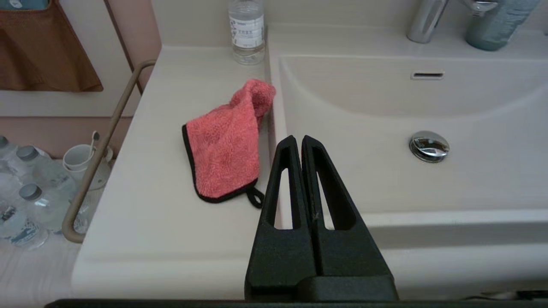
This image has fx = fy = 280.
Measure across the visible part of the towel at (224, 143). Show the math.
Physical size ≈ 14.4 cm
Opposite edges: (217, 202), (230, 100)
Apparent size = sqrt((230 - 217)^2 + (202 - 100)^2) = 103 px
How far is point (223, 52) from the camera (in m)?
0.613
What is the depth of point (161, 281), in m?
0.296
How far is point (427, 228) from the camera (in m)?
0.300
